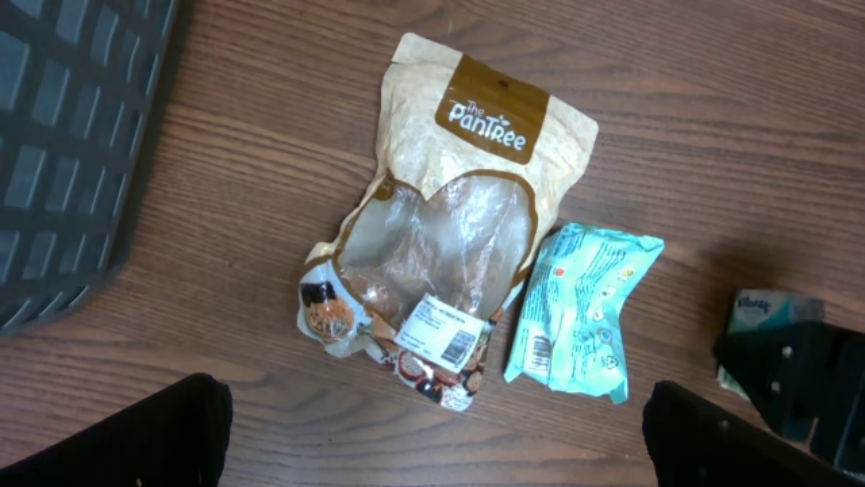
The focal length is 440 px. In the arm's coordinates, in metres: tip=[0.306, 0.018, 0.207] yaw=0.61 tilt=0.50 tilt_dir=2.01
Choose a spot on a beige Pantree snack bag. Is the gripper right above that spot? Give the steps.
Beige Pantree snack bag: pixel (410, 284)
Going straight down, the gripper lands at: (404, 309)
Gap right in the picture ≈ 0.004 m
Gap up in the picture ≈ 0.016 m
Picture right, in the arm's axes = (cos(yaw), sin(yaw)) = (cos(0.61), sin(0.61)) = (0.820, 0.573)
Picture up, in the arm's axes = (-sin(yaw), cos(yaw)) = (-0.573, 0.820)
Move = gap right × picture right + gap up × picture up = 0.004 × (0.820, 0.573) + 0.016 × (-0.573, 0.820) = (-0.006, 0.015) m
Target = tip + move = (0.306, 0.018) + (-0.006, 0.015) = (0.300, 0.033) m
Length of the move = √((-0.006)² + 0.015²) = 0.016 m
Lined up (within 0.02 m)? 0.016 < 0.02, so yes
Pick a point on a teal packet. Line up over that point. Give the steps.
Teal packet: pixel (592, 264)
Going straight down, the gripper lands at: (404, 309)
Gap right in the picture ≈ 0.123 m
Gap up in the picture ≈ 0.029 m
Picture right, in the arm's axes = (cos(yaw), sin(yaw)) = (cos(0.61), sin(0.61)) = (0.820, 0.573)
Picture up, in the arm's axes = (-sin(yaw), cos(yaw)) = (-0.573, 0.820)
Move = gap right × picture right + gap up × picture up = 0.123 × (0.820, 0.573) + 0.029 × (-0.573, 0.820) = (0.084, 0.094) m
Target = tip + move = (0.306, 0.018) + (0.084, 0.094) = (0.390, 0.112) m
Length of the move = √(0.084² + 0.094²) = 0.126 m
Already lined up (within 0.02 m)? 0.126 ≥ 0.02, so no
